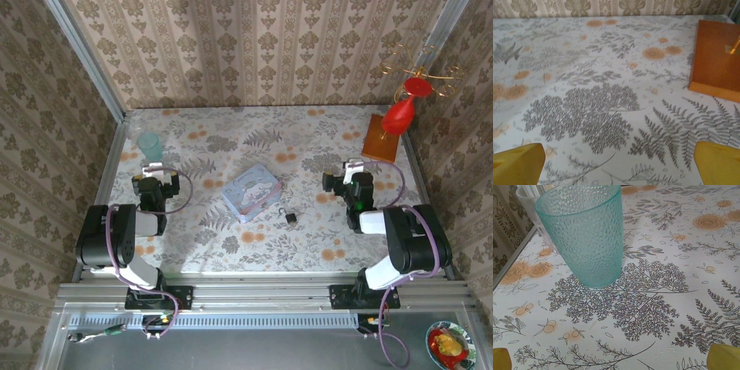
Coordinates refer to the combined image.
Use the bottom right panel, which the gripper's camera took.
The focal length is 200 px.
Estimate depth: the spot at <609, 310>. Round it.
0.20 m
The teal dimpled cup seen at <582, 228> and the spot at <509, 217>: which of them is farther from the lens?
The spot at <509, 217>
In this image, is the spot at <661, 363> over 0.3 m away from the camera?
Nope
Distance between the spot at <609, 310> and the teal dimpled cup seen at <582, 228> please
Round it.
0.09 m
Compared with the spot at <552, 232>, is the spot at <642, 269> closer to the camera?
Nope
